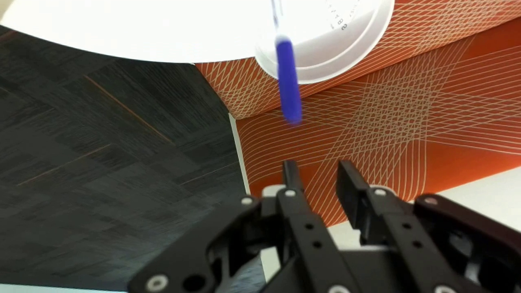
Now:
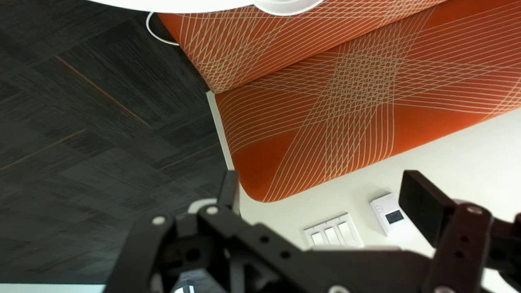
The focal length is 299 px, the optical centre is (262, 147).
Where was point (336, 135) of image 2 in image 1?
[361, 171]
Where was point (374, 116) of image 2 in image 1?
[404, 153]
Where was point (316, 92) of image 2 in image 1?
[340, 124]
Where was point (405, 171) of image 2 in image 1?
moved
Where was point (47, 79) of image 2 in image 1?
[76, 97]
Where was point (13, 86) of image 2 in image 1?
[44, 103]
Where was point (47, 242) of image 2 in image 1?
[70, 249]
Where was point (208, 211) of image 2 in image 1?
on the gripper
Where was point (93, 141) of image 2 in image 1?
[117, 155]
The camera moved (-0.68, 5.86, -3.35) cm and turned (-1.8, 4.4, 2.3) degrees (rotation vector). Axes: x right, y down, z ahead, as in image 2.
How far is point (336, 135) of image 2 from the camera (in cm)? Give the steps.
Match in image 1: (361, 171)
Lens distortion: small
Corrected for the turn = (361, 171) rotated by (1.8, -4.4, -2.3) degrees = (337, 158)
Disparity in y = 158 - 135 = 23 px
Pixels from centre = 158 - 147 = 11 px
Depth = (focal length * move down - pixels from centre * move ahead) / disparity = (299 * 5.86 - 11 * (-3.35)) / 23 = (1752.14 - (-36.85)) / 23 = 1788.99 / 23 = 77.8 cm
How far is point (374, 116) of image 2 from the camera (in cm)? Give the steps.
Match in image 1: (404, 153)
Lens distortion: small
Corrected for the turn = (404, 153) rotated by (1.8, -4.4, -2.3) degrees = (377, 138)
Disparity in y = 138 - 116 = 22 px
Pixels from centre = 138 - 147 = -9 px
Depth = (focal length * move down - pixels from centre * move ahead) / disparity = (299 * 5.86 - (-9) * (-3.35)) / 22 = (1752.14 - 30.15) / 22 = 1721.99 / 22 = 78.3 cm
